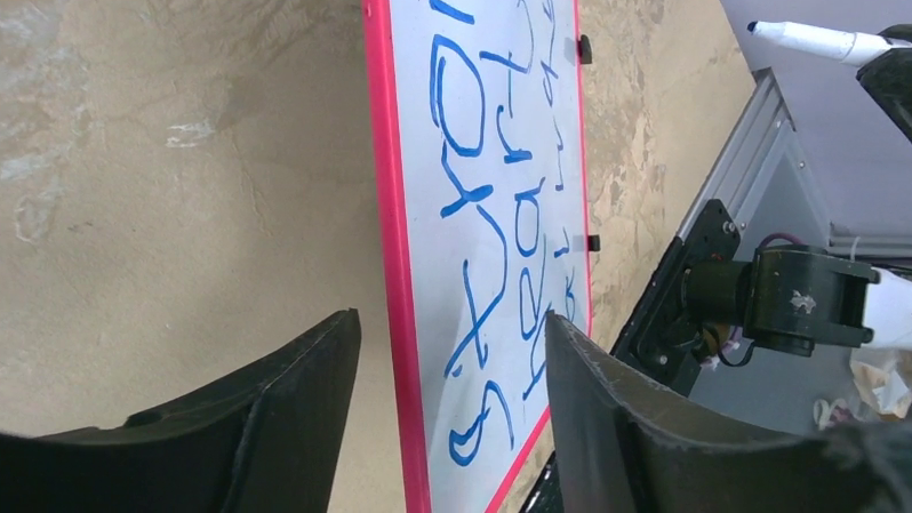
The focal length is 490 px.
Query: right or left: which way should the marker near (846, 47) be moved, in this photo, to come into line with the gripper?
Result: left
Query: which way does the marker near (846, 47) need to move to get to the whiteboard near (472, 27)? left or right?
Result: left
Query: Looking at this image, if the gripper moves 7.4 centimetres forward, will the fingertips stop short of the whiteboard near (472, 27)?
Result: yes
